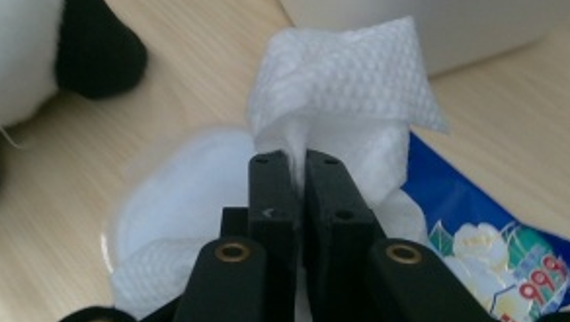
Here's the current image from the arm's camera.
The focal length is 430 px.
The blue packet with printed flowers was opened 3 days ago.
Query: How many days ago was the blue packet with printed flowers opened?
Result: The blue packet was opened 3 days ago.
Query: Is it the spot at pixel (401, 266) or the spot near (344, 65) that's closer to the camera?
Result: The spot at pixel (401, 266)
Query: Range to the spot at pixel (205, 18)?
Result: 28.6 centimetres
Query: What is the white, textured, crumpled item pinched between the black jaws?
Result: A tissue or wipe
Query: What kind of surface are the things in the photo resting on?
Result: A light wood-grain surface
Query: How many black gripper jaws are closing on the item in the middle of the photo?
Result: Two
